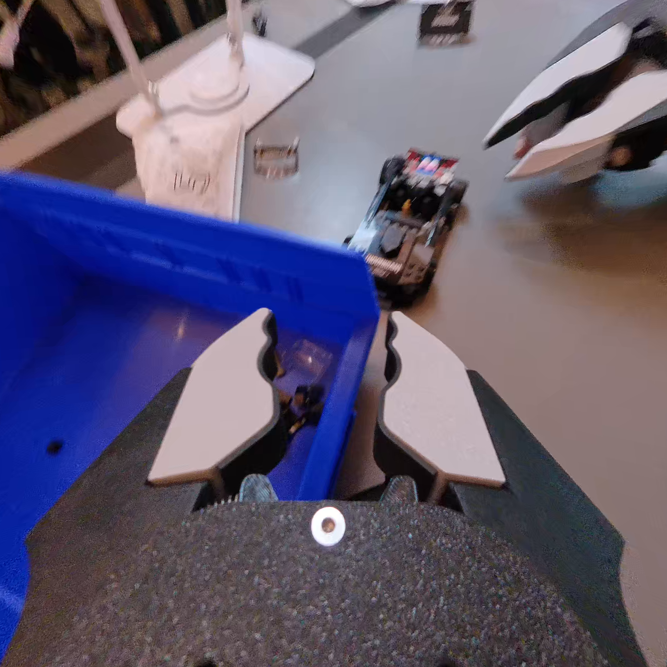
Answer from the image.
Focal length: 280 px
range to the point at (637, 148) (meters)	0.19
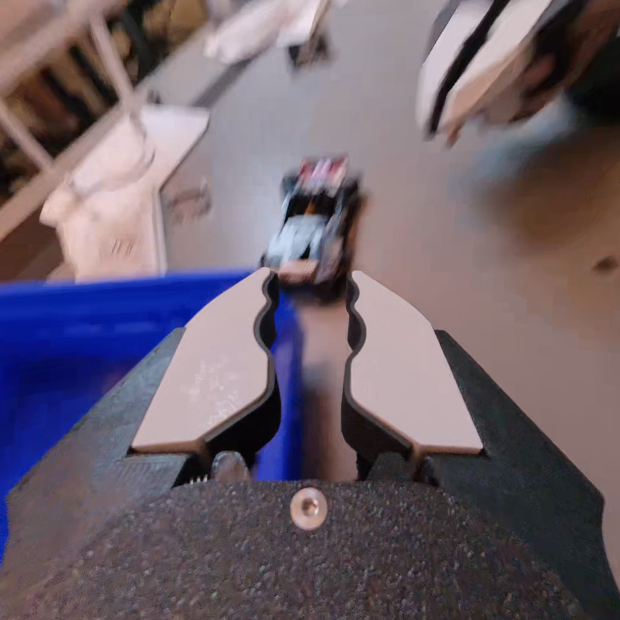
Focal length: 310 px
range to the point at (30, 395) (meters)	0.29
